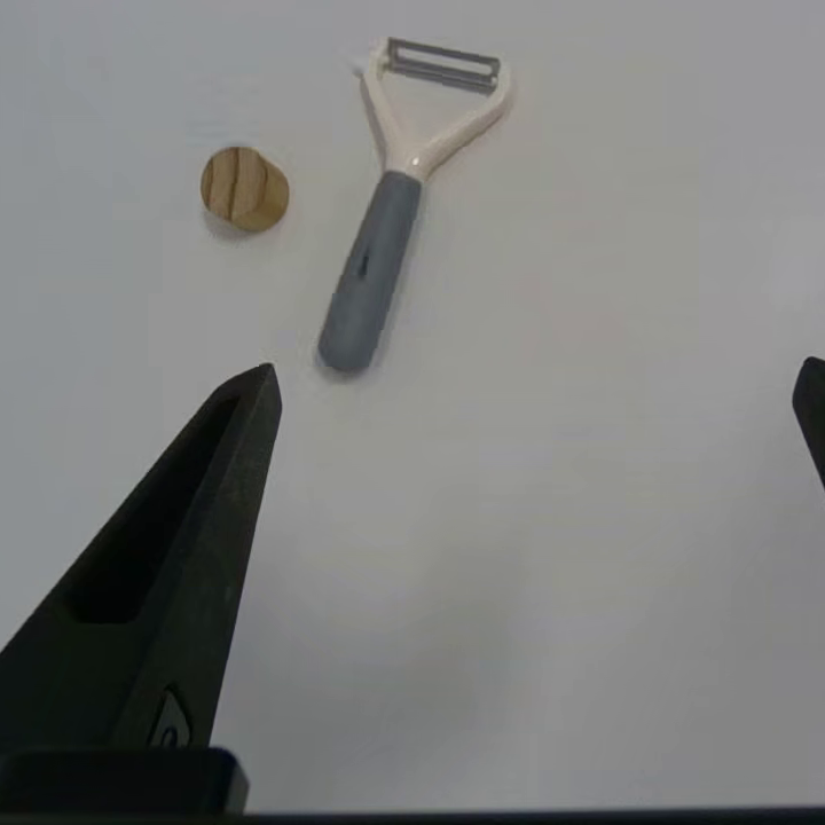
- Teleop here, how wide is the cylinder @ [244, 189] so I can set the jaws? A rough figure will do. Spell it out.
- Four centimetres.
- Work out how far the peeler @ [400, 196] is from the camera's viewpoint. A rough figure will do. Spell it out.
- Thirty centimetres.
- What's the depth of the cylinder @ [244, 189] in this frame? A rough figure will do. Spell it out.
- Thirty-one centimetres.
